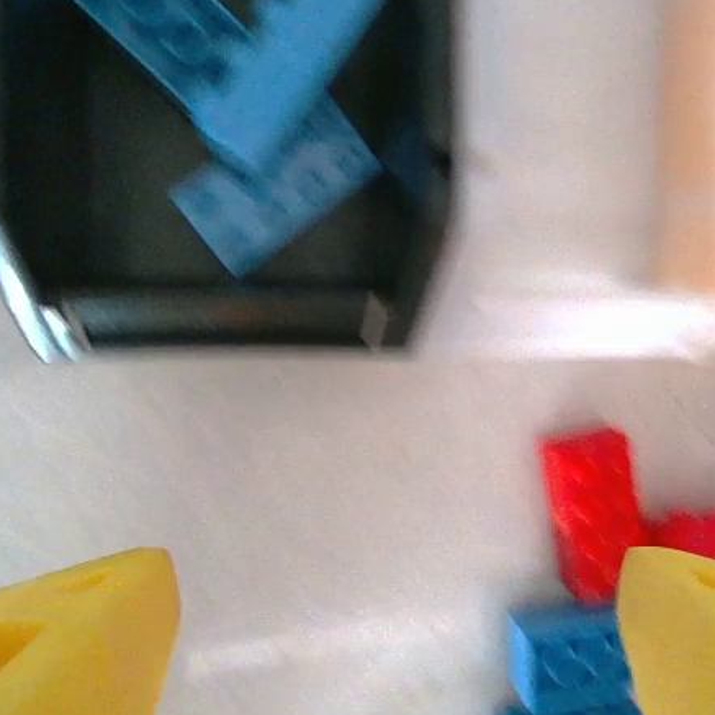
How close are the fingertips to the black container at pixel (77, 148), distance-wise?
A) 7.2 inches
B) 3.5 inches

A) 7.2 inches

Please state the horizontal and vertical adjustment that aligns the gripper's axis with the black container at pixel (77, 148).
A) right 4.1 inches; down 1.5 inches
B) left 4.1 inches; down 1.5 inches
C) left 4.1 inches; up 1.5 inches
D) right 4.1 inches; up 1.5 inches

C) left 4.1 inches; up 1.5 inches

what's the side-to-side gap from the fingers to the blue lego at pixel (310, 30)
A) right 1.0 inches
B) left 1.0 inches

B) left 1.0 inches

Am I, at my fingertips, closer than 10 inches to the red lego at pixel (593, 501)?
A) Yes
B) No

A) Yes

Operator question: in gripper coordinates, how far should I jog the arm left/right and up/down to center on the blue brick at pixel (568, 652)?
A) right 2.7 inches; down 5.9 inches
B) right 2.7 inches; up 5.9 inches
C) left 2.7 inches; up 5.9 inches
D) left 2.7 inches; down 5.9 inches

A) right 2.7 inches; down 5.9 inches

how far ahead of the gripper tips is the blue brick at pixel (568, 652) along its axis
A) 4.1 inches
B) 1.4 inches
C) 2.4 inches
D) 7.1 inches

A) 4.1 inches

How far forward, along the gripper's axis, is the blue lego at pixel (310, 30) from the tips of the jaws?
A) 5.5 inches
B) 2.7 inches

A) 5.5 inches

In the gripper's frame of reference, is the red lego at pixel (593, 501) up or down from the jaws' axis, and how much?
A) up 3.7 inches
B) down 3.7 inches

B) down 3.7 inches

